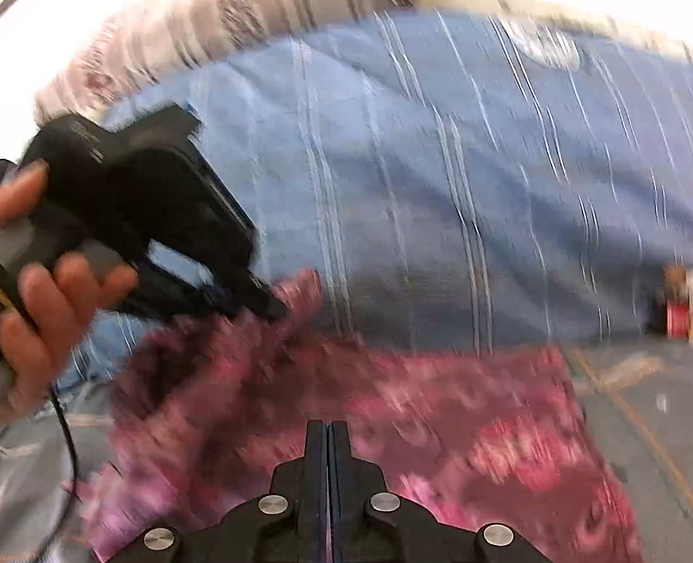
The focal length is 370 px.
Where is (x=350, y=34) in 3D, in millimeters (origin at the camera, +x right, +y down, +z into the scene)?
(12, -321, 396)

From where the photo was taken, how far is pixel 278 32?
42.1 centimetres

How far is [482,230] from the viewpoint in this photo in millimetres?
359

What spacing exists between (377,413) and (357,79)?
0.35 meters

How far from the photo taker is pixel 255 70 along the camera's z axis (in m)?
0.41

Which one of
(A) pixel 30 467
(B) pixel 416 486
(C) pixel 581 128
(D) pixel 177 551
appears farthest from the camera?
(C) pixel 581 128

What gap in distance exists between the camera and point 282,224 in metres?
0.39

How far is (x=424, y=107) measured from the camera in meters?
0.37

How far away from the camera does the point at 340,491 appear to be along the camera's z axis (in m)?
0.08

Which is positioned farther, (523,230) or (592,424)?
(523,230)

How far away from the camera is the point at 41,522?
0.17m

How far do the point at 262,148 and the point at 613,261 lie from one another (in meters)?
0.42

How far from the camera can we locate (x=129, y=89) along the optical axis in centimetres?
44.1

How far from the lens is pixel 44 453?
27.0cm

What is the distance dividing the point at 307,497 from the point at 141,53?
1.999 feet

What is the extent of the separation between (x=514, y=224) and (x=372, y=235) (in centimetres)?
15.1

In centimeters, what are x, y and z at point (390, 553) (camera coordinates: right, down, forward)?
(1.0, 5.5, 6.0)

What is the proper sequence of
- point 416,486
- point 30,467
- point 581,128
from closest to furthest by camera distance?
point 416,486 < point 30,467 < point 581,128

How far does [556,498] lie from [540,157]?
0.34 metres

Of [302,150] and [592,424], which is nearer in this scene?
[592,424]

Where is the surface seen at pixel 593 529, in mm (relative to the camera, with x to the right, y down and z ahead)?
(130, 117, 121)

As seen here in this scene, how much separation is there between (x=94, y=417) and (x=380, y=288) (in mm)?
372

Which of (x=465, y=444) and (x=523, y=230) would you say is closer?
(x=465, y=444)
